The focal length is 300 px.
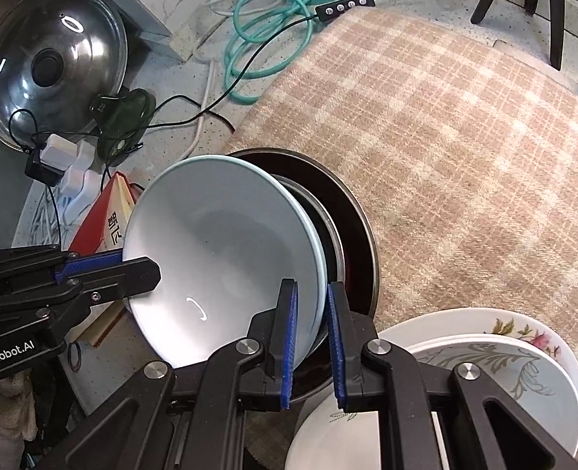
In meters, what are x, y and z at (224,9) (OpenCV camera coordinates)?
(-0.096, -0.307, 0.315)

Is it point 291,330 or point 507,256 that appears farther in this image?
point 507,256

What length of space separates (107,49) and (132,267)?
0.481m

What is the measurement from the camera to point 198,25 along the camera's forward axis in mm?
356

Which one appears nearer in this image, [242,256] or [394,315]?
[242,256]

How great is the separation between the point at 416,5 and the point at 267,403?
40.5cm

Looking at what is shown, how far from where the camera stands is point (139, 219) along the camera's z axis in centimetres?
14.7

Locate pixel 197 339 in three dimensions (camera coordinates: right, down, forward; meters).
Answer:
(-0.051, 0.057, 0.150)

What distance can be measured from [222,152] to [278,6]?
0.257 metres

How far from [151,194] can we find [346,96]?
0.177 metres

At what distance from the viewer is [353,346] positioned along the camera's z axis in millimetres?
82

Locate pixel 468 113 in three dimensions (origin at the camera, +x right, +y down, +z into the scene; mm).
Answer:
(139, -93, 185)

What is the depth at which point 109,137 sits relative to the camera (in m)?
0.399

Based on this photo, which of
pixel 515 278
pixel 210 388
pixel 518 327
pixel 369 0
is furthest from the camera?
pixel 369 0

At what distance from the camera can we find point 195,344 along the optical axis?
148mm

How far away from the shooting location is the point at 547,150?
15.4 cm

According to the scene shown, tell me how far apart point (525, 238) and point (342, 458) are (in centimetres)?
19.0

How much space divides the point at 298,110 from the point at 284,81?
35 millimetres

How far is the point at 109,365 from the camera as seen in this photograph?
32.8 centimetres

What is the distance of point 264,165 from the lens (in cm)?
16.2

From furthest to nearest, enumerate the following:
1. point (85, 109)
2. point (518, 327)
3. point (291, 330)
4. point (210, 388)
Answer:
point (85, 109), point (518, 327), point (291, 330), point (210, 388)

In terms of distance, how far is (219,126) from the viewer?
320 mm

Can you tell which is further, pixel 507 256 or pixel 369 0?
pixel 369 0
